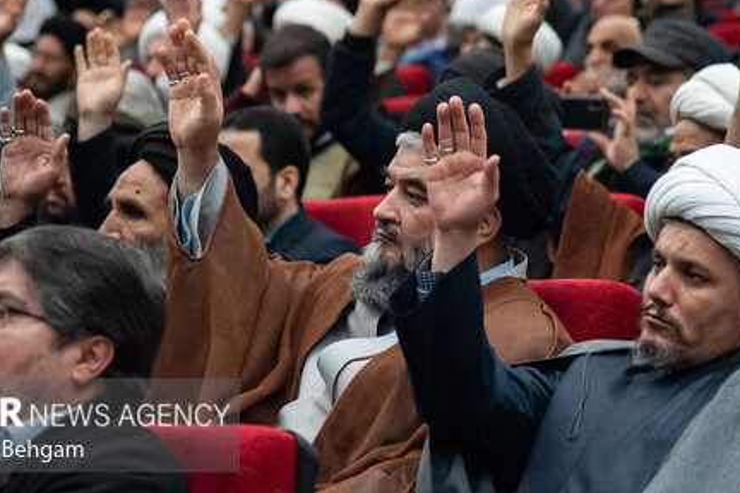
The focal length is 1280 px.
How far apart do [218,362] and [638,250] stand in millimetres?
1185

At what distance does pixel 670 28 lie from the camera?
4231 millimetres

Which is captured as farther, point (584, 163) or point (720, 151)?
point (584, 163)

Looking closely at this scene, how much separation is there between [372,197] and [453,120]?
4.90ft

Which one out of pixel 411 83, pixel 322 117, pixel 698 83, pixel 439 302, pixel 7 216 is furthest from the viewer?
pixel 411 83

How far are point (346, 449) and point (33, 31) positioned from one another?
537cm

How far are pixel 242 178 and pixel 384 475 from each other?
0.99m

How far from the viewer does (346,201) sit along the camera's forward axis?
3617 millimetres

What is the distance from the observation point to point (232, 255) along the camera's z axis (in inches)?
102

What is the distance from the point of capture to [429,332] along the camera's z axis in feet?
6.65

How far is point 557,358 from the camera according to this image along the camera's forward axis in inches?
91.1

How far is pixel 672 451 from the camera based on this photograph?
1.98 m

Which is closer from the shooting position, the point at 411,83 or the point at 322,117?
the point at 322,117

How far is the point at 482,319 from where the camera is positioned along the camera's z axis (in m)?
2.04

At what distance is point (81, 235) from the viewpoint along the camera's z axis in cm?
193

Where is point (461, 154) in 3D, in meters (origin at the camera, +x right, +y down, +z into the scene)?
(0.15, -0.15, 2.06)

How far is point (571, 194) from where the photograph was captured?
3289 millimetres

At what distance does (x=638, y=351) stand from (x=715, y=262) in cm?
20

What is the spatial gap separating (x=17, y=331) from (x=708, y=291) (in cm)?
110

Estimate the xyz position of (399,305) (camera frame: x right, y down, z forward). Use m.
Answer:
(0.05, 0.10, 2.07)

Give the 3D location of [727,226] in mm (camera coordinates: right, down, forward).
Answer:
(583, -32, 2079)

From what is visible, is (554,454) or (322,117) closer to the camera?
(554,454)

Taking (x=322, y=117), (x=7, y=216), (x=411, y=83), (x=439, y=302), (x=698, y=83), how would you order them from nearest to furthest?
(x=439, y=302), (x=7, y=216), (x=698, y=83), (x=322, y=117), (x=411, y=83)
